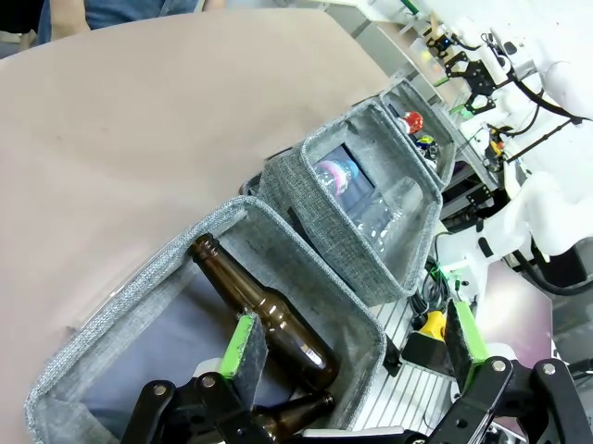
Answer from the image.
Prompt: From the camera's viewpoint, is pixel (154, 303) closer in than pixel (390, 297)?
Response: yes

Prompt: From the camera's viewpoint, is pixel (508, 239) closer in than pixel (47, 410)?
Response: no

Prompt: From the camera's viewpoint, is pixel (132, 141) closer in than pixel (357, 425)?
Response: yes

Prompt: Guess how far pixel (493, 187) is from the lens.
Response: 1.672 m

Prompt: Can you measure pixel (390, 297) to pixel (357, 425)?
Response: 0.315 m

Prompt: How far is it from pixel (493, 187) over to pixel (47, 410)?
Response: 2.015 m

